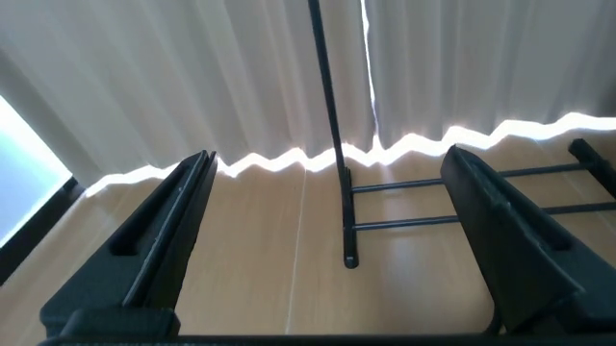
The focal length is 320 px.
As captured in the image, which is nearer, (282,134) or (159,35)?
(159,35)

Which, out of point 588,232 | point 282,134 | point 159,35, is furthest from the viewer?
point 282,134

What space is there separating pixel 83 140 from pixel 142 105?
378mm

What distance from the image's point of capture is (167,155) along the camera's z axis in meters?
1.331

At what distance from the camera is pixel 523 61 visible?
3.089 ft

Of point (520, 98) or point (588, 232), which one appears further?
point (520, 98)

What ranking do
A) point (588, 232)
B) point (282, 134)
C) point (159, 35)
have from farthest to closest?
point (282, 134)
point (159, 35)
point (588, 232)

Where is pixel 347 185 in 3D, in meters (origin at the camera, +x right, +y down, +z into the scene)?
(0.142, 0.045, 1.024)

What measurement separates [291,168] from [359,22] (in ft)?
1.808

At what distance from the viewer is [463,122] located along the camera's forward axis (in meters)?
1.095

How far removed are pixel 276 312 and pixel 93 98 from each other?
1021mm

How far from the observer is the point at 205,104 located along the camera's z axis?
1133 mm

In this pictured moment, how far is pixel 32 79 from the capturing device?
1.137 meters

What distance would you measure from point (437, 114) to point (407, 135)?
12.6 centimetres

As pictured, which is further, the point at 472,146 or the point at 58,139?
the point at 58,139

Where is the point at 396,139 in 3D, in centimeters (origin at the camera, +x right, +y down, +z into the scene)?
(33.3, -11.7, 114.5)

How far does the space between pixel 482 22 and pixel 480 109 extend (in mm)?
286

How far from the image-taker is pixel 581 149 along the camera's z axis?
92.9 cm

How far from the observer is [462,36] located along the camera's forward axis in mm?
905

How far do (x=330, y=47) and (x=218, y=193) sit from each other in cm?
65.4

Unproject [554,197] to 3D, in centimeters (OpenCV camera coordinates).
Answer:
(67.0, 6.9, 83.5)

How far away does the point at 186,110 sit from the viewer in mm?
1166

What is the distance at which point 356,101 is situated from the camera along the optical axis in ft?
3.549
